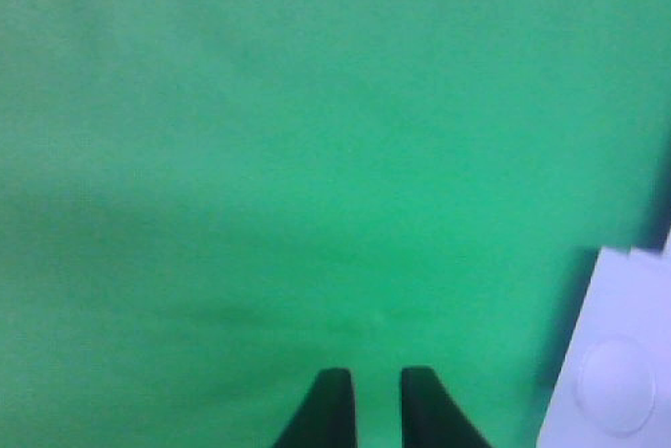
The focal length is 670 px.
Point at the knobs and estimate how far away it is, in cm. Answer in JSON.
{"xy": [618, 388], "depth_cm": 25.2}
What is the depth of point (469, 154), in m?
0.25
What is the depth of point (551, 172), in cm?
27.1
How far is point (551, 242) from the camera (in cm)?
28.1
